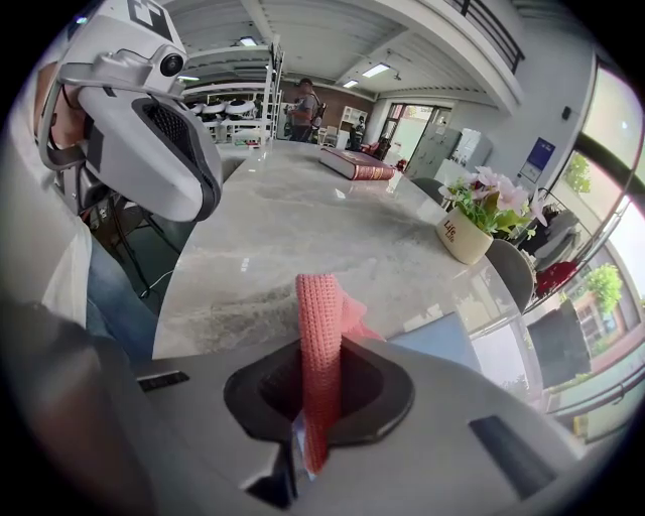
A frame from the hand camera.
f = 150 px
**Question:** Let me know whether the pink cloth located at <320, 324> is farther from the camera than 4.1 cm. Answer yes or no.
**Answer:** Yes.

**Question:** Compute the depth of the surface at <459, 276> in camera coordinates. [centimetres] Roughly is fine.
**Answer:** Close to 23 cm.

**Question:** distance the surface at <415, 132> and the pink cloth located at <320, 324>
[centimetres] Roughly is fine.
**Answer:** About 524 cm.

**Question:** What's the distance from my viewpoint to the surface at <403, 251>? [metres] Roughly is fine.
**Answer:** The camera is 0.23 m from the surface at <403, 251>.

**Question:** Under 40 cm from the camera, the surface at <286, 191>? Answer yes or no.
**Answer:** Yes.

